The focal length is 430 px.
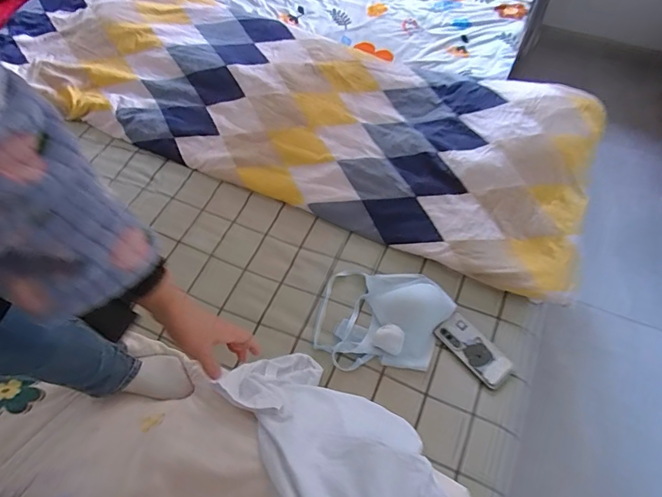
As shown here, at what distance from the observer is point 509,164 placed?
1013mm

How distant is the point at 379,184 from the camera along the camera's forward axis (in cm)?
105.9

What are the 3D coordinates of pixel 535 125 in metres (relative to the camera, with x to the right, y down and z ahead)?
(0.493, -0.297, 1.028)

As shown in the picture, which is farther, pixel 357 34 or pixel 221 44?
pixel 357 34

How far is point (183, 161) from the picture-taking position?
1.194 metres

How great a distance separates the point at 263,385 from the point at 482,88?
927mm

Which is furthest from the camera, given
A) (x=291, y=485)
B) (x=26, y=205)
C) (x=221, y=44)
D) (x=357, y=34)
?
(x=357, y=34)

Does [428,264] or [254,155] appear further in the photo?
[254,155]

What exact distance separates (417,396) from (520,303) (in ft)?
0.993

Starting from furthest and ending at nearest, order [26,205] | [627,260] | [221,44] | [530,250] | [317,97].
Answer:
1. [627,260]
2. [221,44]
3. [317,97]
4. [530,250]
5. [26,205]

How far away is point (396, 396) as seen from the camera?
0.883 m

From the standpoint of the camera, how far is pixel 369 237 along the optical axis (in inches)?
41.64

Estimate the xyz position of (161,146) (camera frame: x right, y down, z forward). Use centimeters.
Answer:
(-47.7, -28.6, 120.3)

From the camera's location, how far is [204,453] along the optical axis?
2.473ft

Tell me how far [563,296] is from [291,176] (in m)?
0.682

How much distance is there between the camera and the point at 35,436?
0.808 metres

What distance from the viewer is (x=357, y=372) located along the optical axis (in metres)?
0.906

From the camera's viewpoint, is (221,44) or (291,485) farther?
(221,44)

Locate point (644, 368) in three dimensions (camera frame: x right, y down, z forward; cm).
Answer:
(99.1, 37.8, 137.1)

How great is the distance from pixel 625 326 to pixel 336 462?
1223 millimetres

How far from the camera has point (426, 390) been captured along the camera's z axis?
0.888 meters

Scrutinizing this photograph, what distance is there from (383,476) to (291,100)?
3.108 feet

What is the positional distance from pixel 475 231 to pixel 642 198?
110.7 cm
